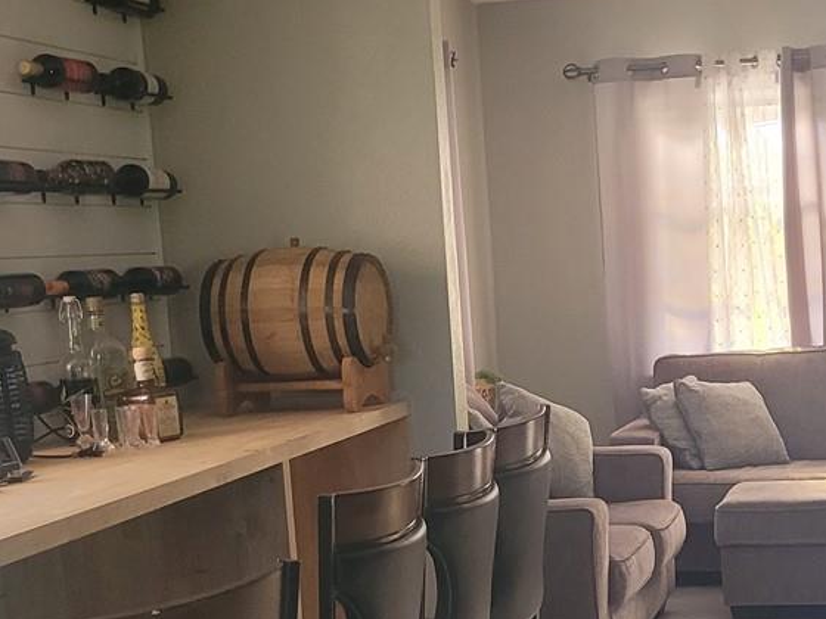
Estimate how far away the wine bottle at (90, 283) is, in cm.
416.7
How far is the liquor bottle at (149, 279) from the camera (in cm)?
430.8
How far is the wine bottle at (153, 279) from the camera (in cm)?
430.8
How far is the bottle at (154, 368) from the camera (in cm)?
424.5
